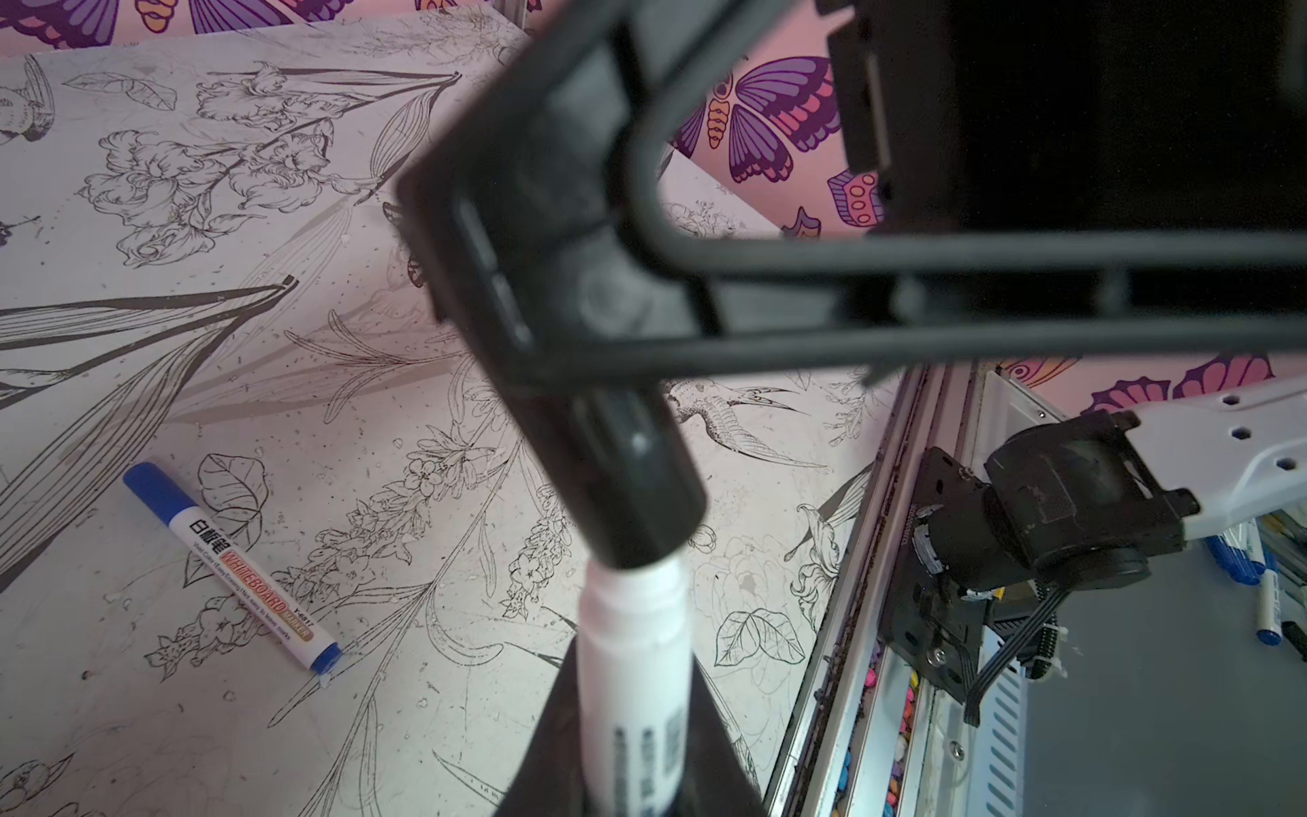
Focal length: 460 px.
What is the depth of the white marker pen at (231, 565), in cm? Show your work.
Real size ~ 13.9 cm
Edges: (133, 466), (332, 666)
Size in pixels = sqrt((332 - 133)**2 + (666 - 466)**2) = 282 px
Depth = focal length * real size / size in pixels = 460 * 13.9 / 282 = 22.7 cm
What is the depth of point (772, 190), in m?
0.599
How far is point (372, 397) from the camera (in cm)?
29.8
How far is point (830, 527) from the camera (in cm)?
36.3
